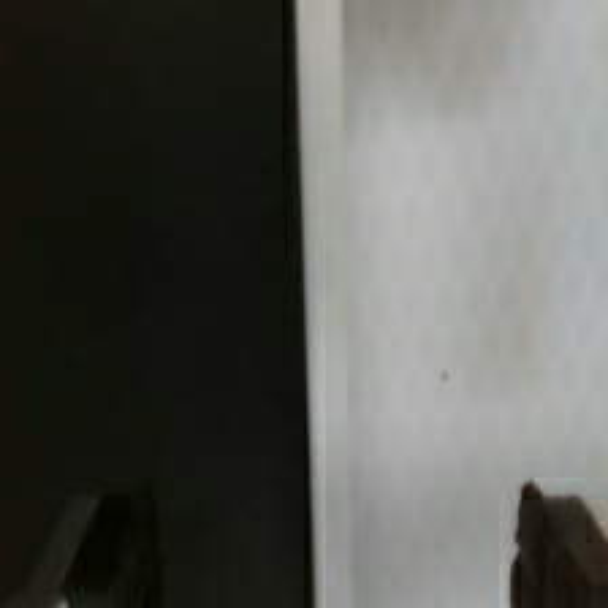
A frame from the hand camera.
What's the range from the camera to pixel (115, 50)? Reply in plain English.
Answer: About 9.0 cm.
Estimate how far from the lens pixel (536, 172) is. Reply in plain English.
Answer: I'd estimate 9.0 cm.
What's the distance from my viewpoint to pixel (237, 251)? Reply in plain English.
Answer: The depth is 9.5 cm.
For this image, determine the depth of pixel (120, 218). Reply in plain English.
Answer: I'd say 9.4 cm.
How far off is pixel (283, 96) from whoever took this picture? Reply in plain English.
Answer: Somewhere near 9.1 cm.
